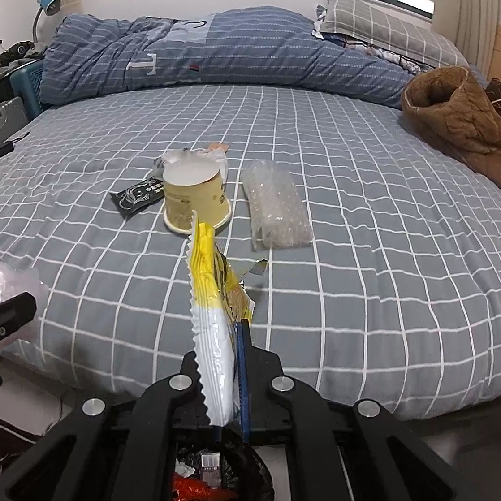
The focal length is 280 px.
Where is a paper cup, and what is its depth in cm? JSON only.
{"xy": [193, 183], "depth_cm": 28.0}
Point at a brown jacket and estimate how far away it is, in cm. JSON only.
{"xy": [432, 110], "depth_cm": 47.9}
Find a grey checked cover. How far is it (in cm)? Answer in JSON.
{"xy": [432, 295], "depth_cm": 25.7}
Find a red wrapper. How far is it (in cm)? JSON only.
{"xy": [187, 488], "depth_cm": 42.4}
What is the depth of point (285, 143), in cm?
49.1
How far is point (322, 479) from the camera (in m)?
0.041
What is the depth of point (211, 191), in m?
0.293
